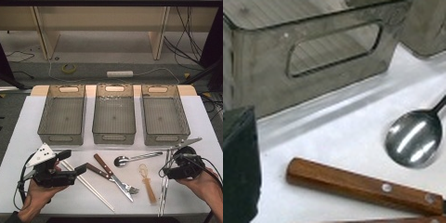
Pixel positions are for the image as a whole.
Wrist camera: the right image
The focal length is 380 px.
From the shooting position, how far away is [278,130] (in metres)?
0.27

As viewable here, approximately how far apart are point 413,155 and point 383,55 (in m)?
0.09

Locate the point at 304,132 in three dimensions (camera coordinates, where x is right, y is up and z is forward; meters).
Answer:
(-0.020, -0.015, 0.271)

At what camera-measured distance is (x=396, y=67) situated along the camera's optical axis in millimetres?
349

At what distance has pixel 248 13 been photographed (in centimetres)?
36.6

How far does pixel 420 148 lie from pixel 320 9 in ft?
0.65

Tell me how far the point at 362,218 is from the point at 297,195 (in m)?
0.04

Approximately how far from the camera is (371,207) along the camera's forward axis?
0.23 metres

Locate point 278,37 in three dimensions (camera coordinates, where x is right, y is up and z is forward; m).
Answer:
(-0.032, 0.043, 0.227)

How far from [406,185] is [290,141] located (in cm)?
8.3

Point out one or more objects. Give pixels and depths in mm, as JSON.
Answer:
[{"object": "wooden-handled knife", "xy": [369, 188], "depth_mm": 233}]

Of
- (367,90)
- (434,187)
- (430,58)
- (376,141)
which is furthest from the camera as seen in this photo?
(430,58)

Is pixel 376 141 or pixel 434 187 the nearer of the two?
pixel 434 187

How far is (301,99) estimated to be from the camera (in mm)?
284

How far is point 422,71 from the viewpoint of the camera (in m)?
0.35

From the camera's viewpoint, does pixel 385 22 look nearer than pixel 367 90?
Yes

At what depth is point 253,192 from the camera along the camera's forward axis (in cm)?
9.4

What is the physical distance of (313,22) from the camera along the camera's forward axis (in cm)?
23.5
